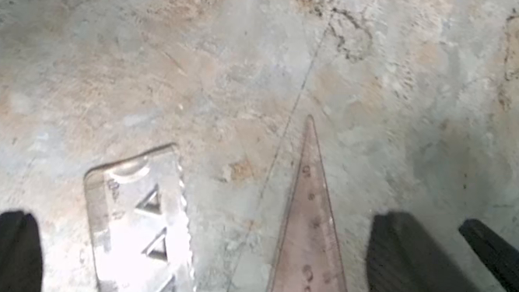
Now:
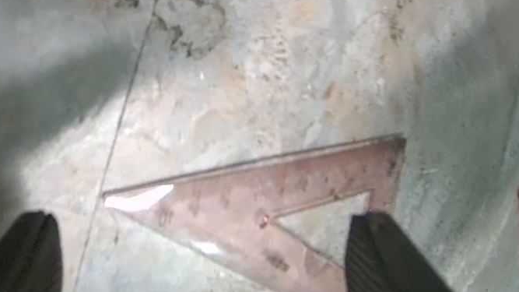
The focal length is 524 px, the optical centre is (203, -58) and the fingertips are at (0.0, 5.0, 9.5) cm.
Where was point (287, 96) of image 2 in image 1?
[411, 114]
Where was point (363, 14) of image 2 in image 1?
[474, 74]
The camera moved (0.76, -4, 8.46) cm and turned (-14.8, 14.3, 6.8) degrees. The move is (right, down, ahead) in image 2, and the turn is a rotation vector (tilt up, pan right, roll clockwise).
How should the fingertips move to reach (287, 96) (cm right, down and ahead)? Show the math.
Same point in image 1: (411, 114)
Lens distortion: small
Corrected for the turn = (411, 114) rotated by (14.8, -14.3, -6.8) degrees = (274, -49)
Shift in y = -49 - 96 = -145 px
Pixels from centre = -49 - (-58) = 9 px
Depth = (focal length * move down - pixels from centre * move ahead) / shift = (524 * (-4) - 9 * 8.46) / (-145) = (-2096 - 76.14) / (-145) = -2172.14 / (-145) = 15.0 cm
Right of the camera ≈ 2.4 cm
Down from the camera ≈ 4.1 cm
From the fingertips = (right, down, depth) - fingertips = (2.4, 4.1, 15.0) - (0.0, 5.0, 9.5) = (2.4, -0.9, 5.5) cm
Is that point where the fingertips would close? no
